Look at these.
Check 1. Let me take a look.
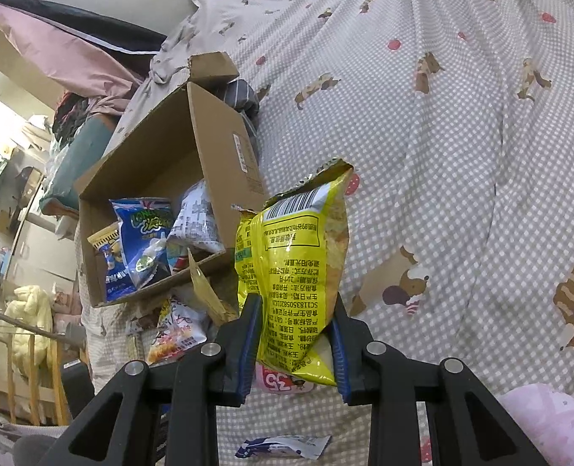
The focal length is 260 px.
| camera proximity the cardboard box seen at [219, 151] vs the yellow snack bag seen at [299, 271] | yellow snack bag |
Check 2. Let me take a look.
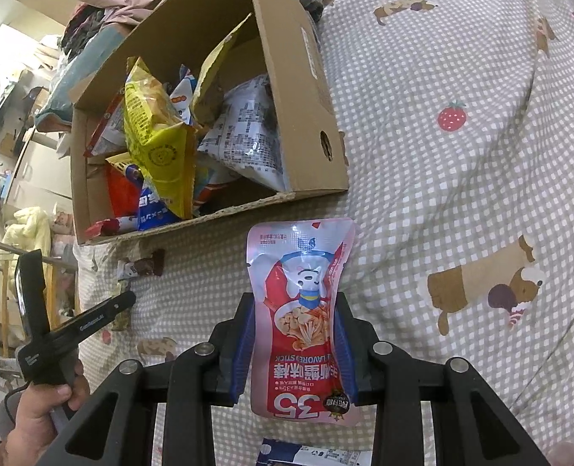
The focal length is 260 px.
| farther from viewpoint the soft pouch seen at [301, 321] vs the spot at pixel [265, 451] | spot at pixel [265, 451] |
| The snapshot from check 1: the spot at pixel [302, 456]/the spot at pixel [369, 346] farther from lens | spot at pixel [302, 456] |
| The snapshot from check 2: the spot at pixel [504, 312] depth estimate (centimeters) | 11 |
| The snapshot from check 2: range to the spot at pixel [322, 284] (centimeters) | 12 |
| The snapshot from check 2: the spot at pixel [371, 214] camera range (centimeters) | 17 |
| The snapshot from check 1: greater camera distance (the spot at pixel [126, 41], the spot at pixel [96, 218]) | spot at pixel [126, 41] |
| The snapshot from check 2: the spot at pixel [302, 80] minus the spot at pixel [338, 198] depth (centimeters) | -5 |
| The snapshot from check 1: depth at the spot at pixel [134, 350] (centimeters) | 31 |
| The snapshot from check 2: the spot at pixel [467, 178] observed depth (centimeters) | 14 |
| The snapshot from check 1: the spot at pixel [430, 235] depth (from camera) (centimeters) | 18 |
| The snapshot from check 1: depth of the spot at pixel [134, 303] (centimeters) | 37 |
